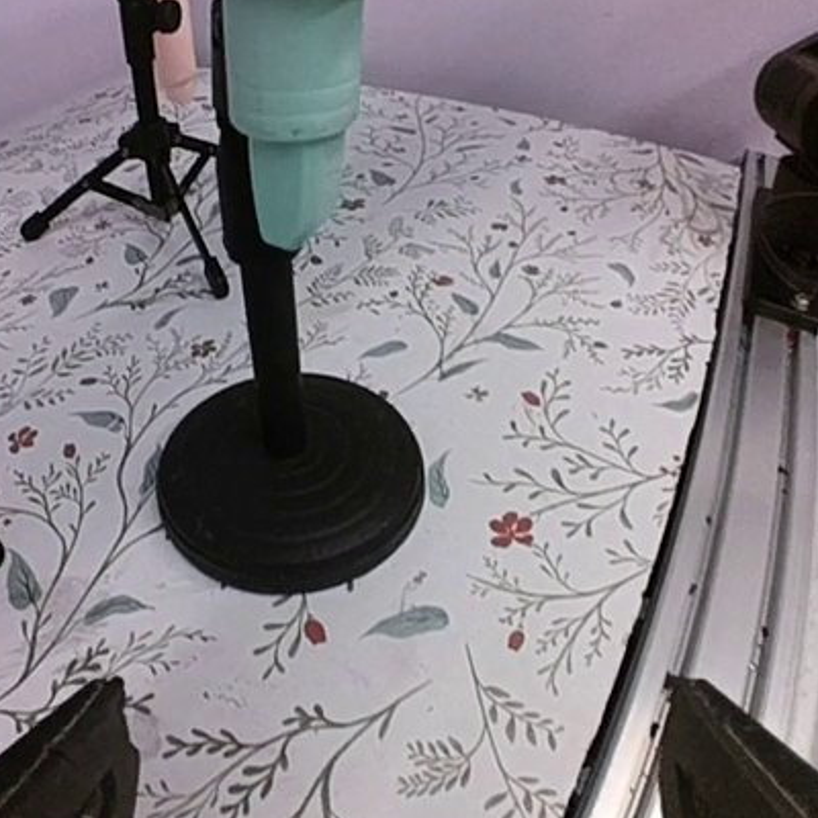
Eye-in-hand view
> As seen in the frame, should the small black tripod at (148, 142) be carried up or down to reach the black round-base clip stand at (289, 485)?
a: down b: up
a
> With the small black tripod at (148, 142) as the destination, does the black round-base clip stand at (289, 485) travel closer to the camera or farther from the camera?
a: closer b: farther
b
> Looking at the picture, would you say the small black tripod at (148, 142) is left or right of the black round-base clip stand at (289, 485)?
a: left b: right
a
